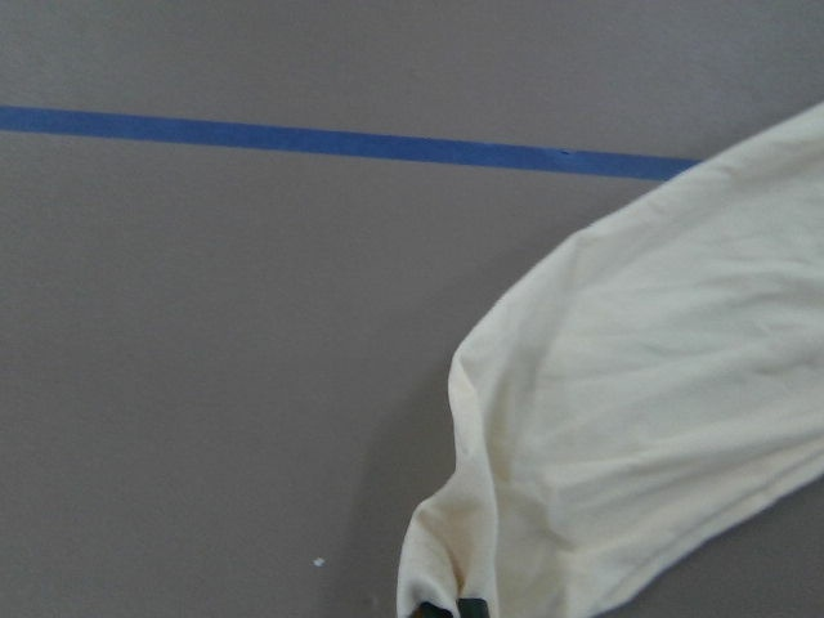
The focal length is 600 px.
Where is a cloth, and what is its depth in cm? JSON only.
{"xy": [636, 393], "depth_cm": 20.7}
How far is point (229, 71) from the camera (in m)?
0.23
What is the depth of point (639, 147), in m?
0.23
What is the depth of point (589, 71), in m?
0.24
